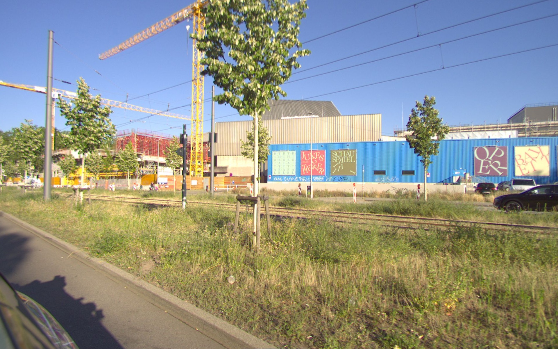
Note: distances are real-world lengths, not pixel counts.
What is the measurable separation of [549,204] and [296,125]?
2420 inches

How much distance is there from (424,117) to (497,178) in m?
38.5

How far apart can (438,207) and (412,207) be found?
1022mm

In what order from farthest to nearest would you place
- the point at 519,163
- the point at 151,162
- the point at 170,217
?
the point at 151,162 > the point at 519,163 > the point at 170,217

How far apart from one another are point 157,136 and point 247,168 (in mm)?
22984

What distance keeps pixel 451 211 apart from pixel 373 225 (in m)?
4.94

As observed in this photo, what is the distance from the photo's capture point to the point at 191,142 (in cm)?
7299

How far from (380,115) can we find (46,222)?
6713 cm

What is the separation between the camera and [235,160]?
7665cm

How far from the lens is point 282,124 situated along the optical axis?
73.3 metres

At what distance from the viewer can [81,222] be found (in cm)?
950

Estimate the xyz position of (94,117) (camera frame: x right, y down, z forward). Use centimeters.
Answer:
(-820, -246, 1316)

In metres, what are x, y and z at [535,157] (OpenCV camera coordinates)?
(37.89, -2.23, 42.17)

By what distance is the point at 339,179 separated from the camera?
49.8 metres

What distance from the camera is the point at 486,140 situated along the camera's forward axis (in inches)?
1734

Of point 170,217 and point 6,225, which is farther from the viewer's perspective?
point 6,225

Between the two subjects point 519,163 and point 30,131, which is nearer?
point 30,131

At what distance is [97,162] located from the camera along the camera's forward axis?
1636 inches

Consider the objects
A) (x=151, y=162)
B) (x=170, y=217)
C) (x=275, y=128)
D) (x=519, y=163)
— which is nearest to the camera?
(x=170, y=217)

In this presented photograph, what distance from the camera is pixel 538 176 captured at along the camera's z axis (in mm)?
42058

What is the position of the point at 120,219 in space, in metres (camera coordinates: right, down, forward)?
(-5.63, 1.64, 10.57)

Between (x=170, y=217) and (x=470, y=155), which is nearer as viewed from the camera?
(x=170, y=217)

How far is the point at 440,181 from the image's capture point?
45546 millimetres
